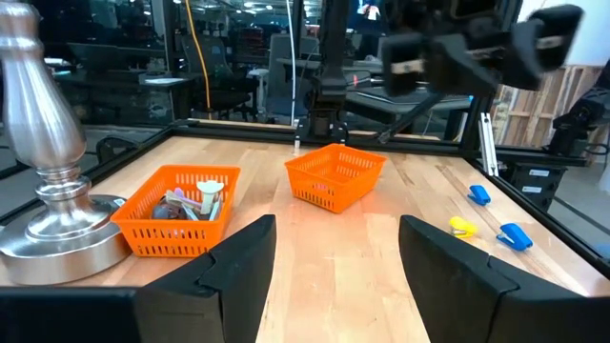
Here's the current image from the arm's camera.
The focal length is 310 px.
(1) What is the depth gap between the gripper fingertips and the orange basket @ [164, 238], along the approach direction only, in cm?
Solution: approximately 19.0 cm
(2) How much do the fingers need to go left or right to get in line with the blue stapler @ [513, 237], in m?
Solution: 0.269 m to the right
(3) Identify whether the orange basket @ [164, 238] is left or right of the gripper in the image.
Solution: left
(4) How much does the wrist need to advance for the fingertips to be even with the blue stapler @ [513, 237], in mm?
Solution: approximately 267 mm
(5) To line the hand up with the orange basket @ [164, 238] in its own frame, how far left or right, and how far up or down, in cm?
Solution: 16.5 cm to the left; 12.2 cm down
